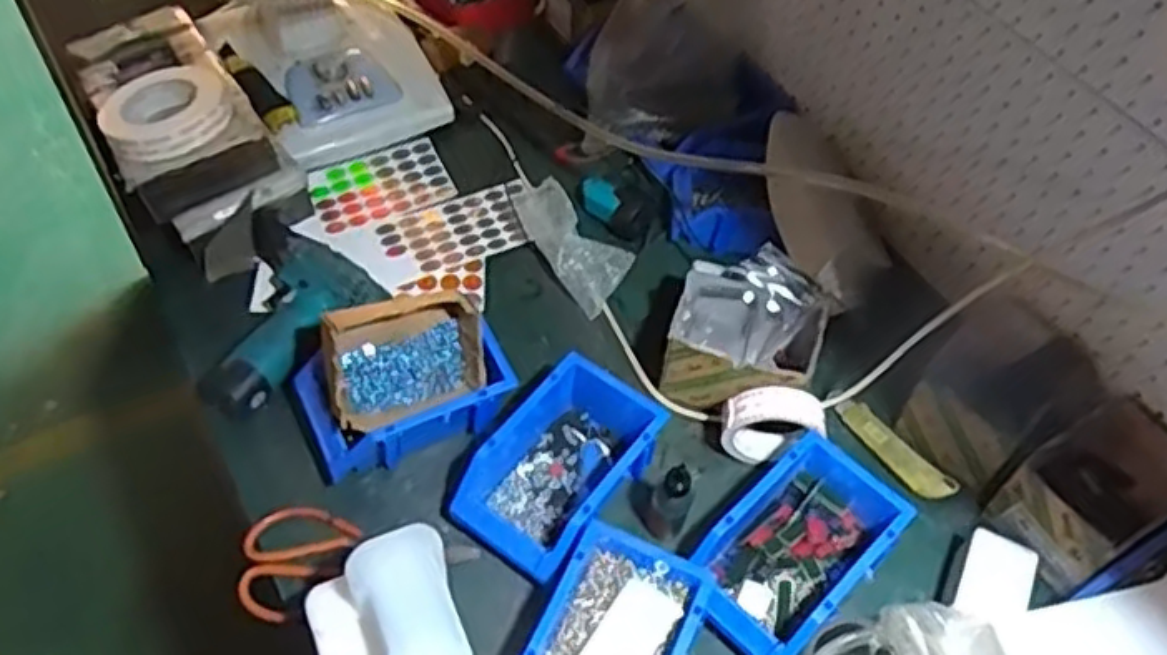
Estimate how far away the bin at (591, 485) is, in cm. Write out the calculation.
Edges: (624, 384), (487, 547)
True size ≈ 19.4 cm
Size in pixels = √((624 − 487)² + (547 − 384)²) = 213 px
Focal length ≈ 940 px
Depth = focal length × true size / size in pixels = 940 × 19.4 / 213 = 85.6 cm
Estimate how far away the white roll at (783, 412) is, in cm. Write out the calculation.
Edges: (719, 442), (821, 400)
True size ≈ 10.2 cm
Size in pixels = √((821 − 719)² + (442 − 400)²) = 110 px
Depth = focal length × true size / size in pixels = 940 × 10.2 / 110 = 87.2 cm
